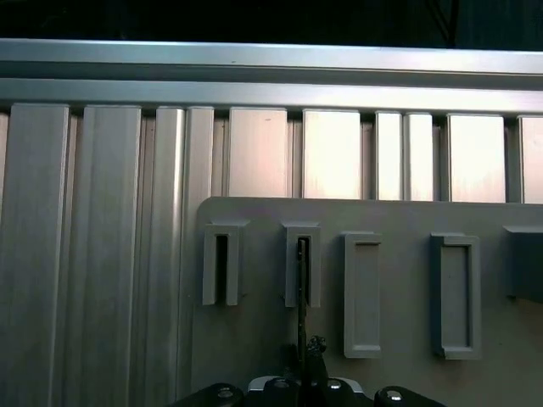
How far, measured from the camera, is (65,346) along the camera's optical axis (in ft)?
0.560

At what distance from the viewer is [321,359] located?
0.444ft

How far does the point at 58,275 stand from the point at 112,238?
0.033 metres

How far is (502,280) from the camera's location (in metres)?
0.171

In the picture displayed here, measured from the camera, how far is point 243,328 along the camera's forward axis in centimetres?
16.8

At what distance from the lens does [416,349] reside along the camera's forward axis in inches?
6.61

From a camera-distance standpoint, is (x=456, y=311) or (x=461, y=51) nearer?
(x=456, y=311)

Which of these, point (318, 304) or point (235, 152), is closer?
point (318, 304)

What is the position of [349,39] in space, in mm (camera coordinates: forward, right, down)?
(1021, 241, -516)

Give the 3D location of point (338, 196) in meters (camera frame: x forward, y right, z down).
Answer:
(0.177, 0.036, -0.006)

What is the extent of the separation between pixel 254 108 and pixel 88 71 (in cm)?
9.3

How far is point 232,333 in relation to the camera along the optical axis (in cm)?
16.8

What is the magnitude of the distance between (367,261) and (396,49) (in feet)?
0.382

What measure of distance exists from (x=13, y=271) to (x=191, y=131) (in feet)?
0.386

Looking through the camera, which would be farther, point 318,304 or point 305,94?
point 305,94

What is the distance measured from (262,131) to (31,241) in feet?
0.440

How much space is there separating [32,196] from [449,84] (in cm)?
23.3

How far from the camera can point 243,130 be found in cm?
17.9

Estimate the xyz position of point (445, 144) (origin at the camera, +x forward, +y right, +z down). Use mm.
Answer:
(183, 96, -35)

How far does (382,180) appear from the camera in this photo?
0.179 meters

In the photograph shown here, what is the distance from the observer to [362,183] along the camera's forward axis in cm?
18.3
